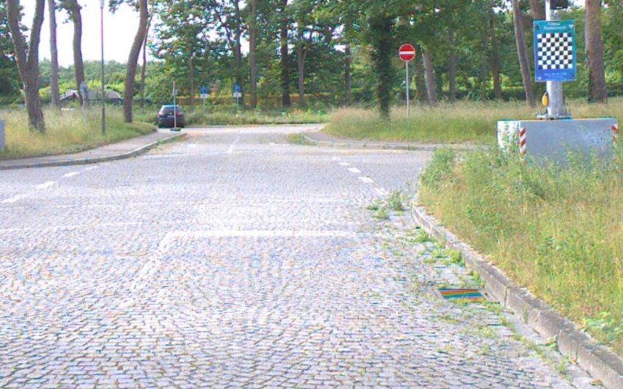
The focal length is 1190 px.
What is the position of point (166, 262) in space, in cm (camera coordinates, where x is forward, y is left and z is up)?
(1130, 136, -61)

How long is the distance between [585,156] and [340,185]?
6.62 meters

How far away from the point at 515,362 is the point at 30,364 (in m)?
2.91

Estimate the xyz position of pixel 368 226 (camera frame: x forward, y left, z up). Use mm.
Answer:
(14972, -720, -378)

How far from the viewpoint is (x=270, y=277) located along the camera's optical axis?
10.4 metres

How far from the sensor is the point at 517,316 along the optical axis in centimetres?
920

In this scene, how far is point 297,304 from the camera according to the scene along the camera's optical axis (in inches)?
354

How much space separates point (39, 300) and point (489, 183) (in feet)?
21.3

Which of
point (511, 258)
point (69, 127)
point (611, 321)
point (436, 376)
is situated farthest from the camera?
point (69, 127)

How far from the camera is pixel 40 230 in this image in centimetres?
1491

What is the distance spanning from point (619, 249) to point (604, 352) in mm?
1892

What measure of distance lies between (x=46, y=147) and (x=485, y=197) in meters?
25.1

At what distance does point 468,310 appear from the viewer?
914 centimetres

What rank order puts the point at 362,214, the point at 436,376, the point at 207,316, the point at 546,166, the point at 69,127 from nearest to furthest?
the point at 436,376 → the point at 207,316 → the point at 546,166 → the point at 362,214 → the point at 69,127

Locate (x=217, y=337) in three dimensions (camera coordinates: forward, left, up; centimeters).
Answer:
(771, 60, -87)

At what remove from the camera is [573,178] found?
1375cm

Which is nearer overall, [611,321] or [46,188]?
[611,321]

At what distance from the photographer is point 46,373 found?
667cm

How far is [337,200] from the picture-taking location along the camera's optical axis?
18110 mm

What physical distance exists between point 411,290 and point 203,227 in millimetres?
5042

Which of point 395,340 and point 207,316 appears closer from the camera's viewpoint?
point 395,340

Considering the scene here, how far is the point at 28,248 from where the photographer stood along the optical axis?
13113mm

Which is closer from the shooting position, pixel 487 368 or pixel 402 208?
pixel 487 368
